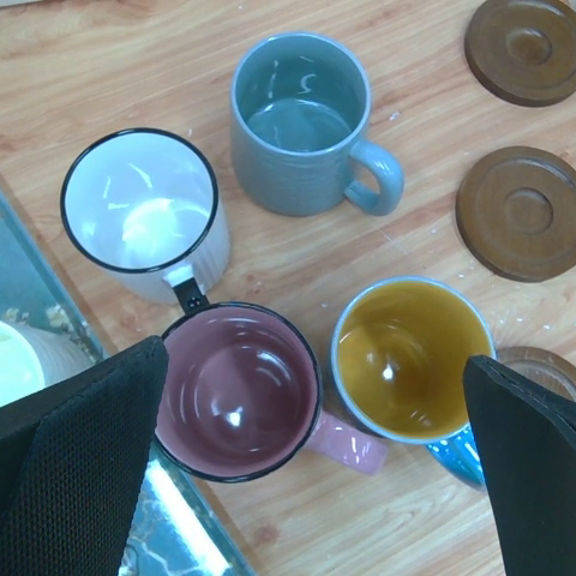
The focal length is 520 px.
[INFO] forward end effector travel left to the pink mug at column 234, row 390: 9.5 cm
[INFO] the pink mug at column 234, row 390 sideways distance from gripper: left 5.7 cm
